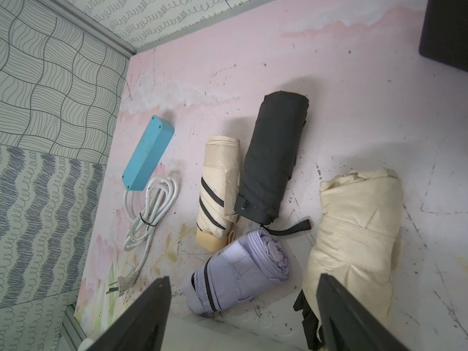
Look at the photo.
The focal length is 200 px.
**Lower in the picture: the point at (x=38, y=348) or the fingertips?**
the point at (x=38, y=348)

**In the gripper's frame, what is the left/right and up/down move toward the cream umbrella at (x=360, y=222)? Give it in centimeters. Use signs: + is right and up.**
[9.9, -2.0]

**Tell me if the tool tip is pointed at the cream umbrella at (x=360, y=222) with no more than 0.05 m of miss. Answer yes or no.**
no

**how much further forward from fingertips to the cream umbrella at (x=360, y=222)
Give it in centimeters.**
7.1

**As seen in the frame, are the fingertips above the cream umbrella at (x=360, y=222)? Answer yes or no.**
no

